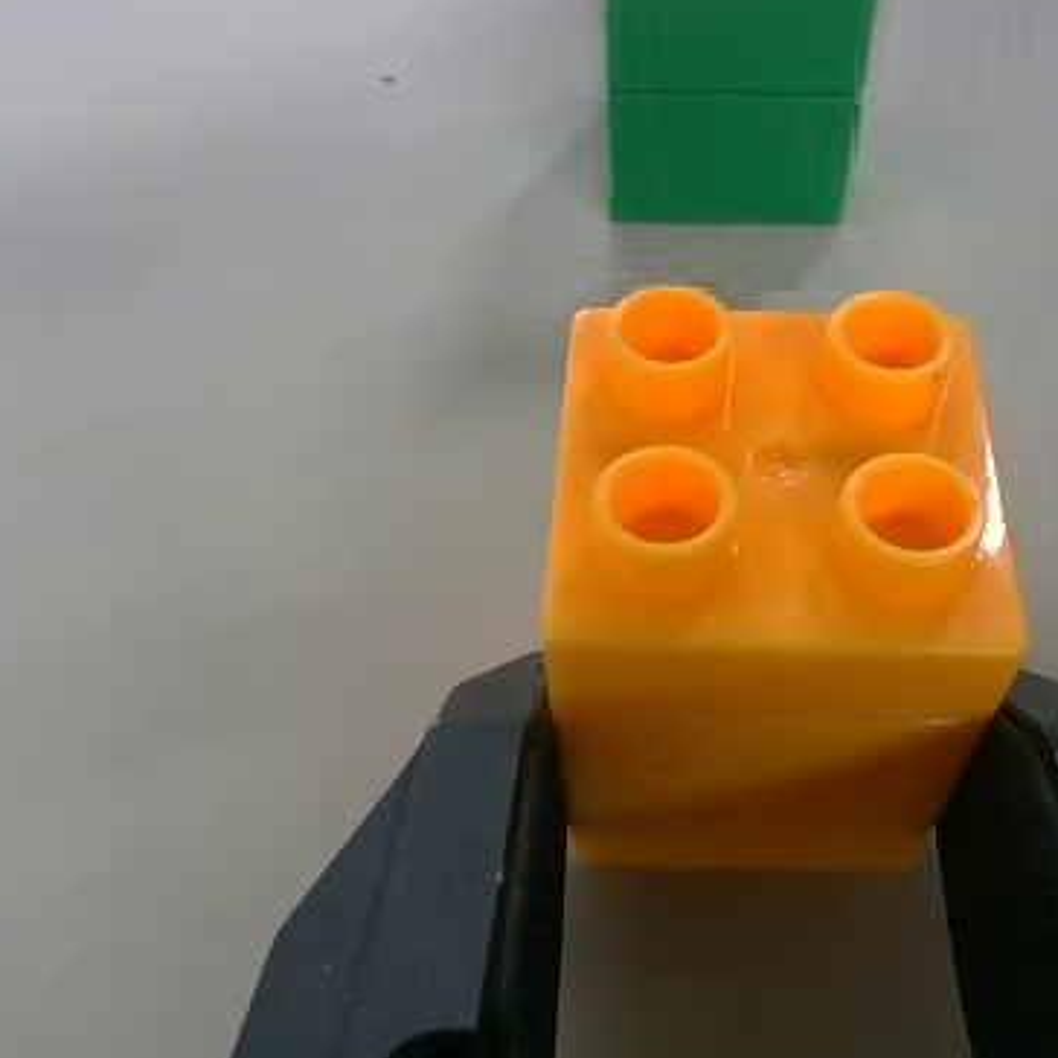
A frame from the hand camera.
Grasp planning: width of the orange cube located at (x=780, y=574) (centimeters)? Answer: 3.2 centimeters
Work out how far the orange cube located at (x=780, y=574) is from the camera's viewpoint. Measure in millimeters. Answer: 78 millimeters
